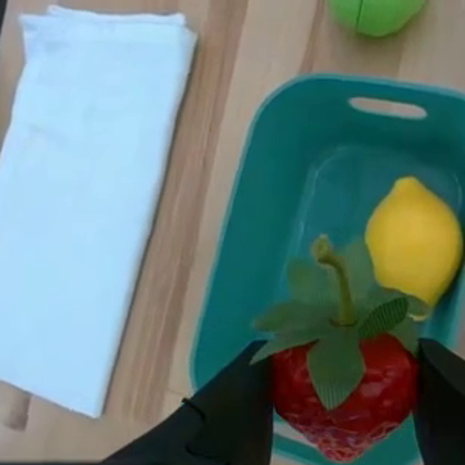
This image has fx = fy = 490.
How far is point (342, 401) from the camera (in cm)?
8.7
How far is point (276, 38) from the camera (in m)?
0.273
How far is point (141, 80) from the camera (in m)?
0.291
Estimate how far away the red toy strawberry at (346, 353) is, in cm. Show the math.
Physical size ≈ 3.2 cm
Edge pixels: (293, 299), (406, 415)
Size in pixels = √((406 − 293)² + (415 − 299)²) = 162 px
Depth = focal length × physical size ÷ size in pixels = 490 × 3.2 ÷ 162 = 9.7 cm
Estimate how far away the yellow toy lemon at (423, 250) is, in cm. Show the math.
Physical size ≈ 4.4 cm
Edge pixels: (373, 213), (455, 274)
Size in pixels = √((455 − 373)² + (274 − 213)²) = 102 px
Depth = focal length × physical size ÷ size in pixels = 490 × 4.4 ÷ 102 = 21.1 cm
